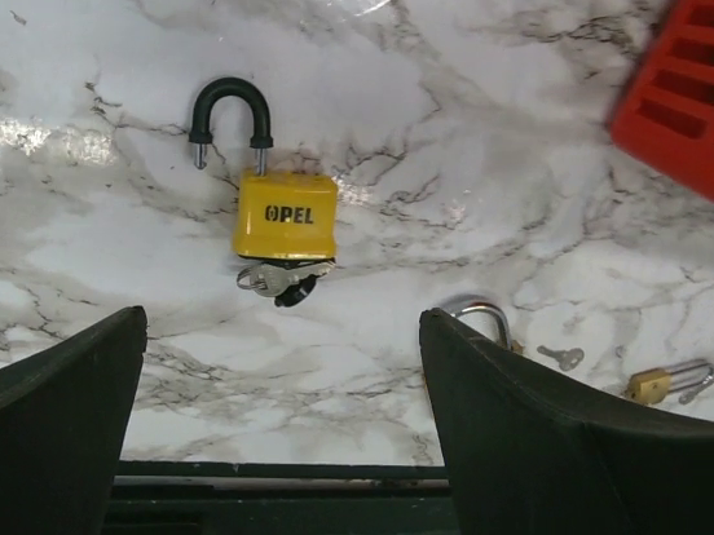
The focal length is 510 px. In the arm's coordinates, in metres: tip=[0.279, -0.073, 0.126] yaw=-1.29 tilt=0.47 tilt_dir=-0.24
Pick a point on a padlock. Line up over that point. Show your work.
Padlock: at (287, 209)
Spot straight below the gripper: (240, 211)
Offset right in the image ≈ 0.021 m
Offset up in the image ≈ 0.000 m
Image right, in the arm's axes = (cos(yaw), sin(yaw)) = (cos(-1.29), sin(-1.29)) = (0.277, -0.961)
Image up, in the arm's axes = (-sin(yaw), cos(yaw)) = (0.961, 0.277)
Move = offset right * image right + offset up * image up = 0.021 * (0.277, -0.961) + 0.000 * (0.961, 0.277) = (0.006, -0.020) m
New position = tip + move = (0.279, -0.073) + (0.006, -0.020) = (0.285, -0.093) m
Length of the move = sqrt(0.006^2 + (-0.020)^2) = 0.021 m
Lined up to begin with (within 0.02 m)? 0.021 >= 0.02, so no
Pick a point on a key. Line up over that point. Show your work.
Key: at (568, 358)
Spot straight below the gripper: (240, 211)
Offset right in the image ≈ 0.229 m
Offset up in the image ≈ -0.145 m
Image right, in the arm's axes = (cos(yaw), sin(yaw)) = (cos(-1.29), sin(-1.29)) = (0.277, -0.961)
Image up, in the arm's axes = (-sin(yaw), cos(yaw)) = (0.961, 0.277)
Move = offset right * image right + offset up * image up = 0.229 * (0.277, -0.961) + (-0.145) * (0.961, 0.277) = (-0.076, -0.260) m
New position = tip + move = (0.279, -0.073) + (-0.076, -0.260) = (0.203, -0.333) m
Length of the move = sqrt((-0.076)^2 + (-0.260)^2) = 0.271 m
Lined up to begin with (within 0.02 m)? 0.271 >= 0.02, so no
